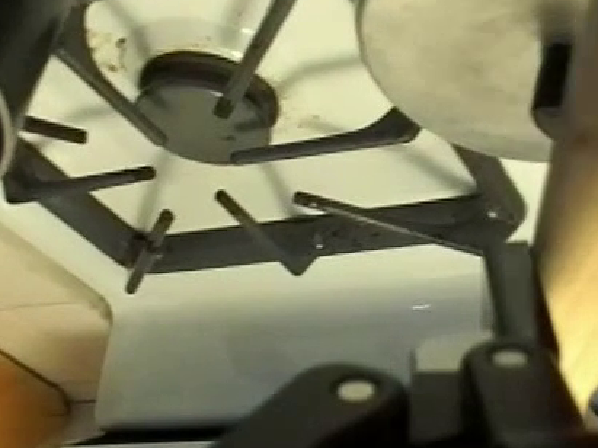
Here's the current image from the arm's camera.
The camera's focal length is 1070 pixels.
Question: Answer this for the image: point (357, 213) closer to the camera than point (34, 425)? Write 1 for yes and 0 for no.
Answer: 1

Question: How long would a straight line from point (472, 166) to point (523, 173) be? (Unit: mm) Leave out the unit.
Answer: 28

Question: How far is point (569, 277) from where the picture was taken? (Unit: mm) Leave out the unit.
Answer: 152

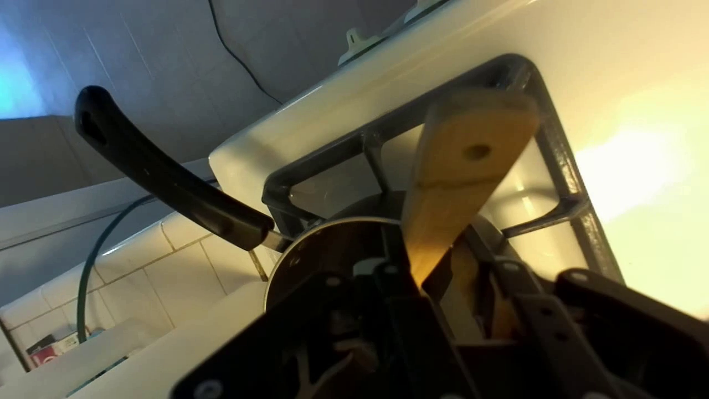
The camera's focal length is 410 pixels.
Question: Answer this for the image: point (36, 303) closer to the camera than the pot located at (333, 249)? Write 1 for yes and 0 for no.
Answer: 0

Question: How long would a straight line from point (513, 284) to the pot located at (333, 249) be? (Unit: mm) Leave out the unit.
Answer: 224

Question: How far is point (174, 149) from where the picture was taken? (Unit: mm) Leave out the unit.
Answer: 1792

